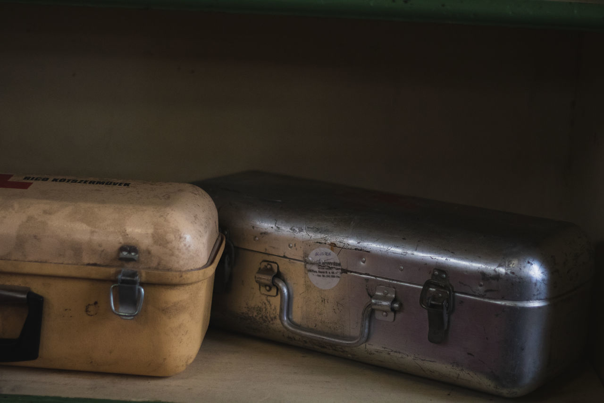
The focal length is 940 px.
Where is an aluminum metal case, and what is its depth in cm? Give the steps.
Location: (401, 281)
Edges: (232, 245), (586, 318)
Apparent size = √((586 - 232)² + (318 - 245)²) = 361 px
True size ≈ 33.4 cm
Distance from the camera = focal length · true size / apparent size = 940 · 33.4 / 361 = 87.0 cm
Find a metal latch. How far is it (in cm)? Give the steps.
Location: (127, 287)
Edges: (127, 318), (129, 245)
Apparent size = √((129 - 127)² + (318 - 245)²) = 73 px
True size ≈ 6.3 cm
Distance from the camera = focal length · true size / apparent size = 940 · 6.3 / 73 = 81.1 cm
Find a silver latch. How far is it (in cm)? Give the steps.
Location: (437, 304)
Edges: (437, 269), (437, 343)
Apparent size = 343 - 269 = 74 px
True size ≈ 6.6 cm
Distance from the camera = focal length · true size / apparent size = 940 · 6.6 / 74 = 83.8 cm
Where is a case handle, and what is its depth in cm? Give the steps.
Location: (291, 327)
Edges: (260, 290), (393, 319)
Apparent size = √((393 - 260)² + (319 - 290)²) = 136 px
True size ≈ 13.1 cm
Distance from the camera = focal length · true size / apparent size = 940 · 13.1 / 136 = 90.5 cm
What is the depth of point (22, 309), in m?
0.839
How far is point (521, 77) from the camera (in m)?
1.077
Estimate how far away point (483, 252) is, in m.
0.833
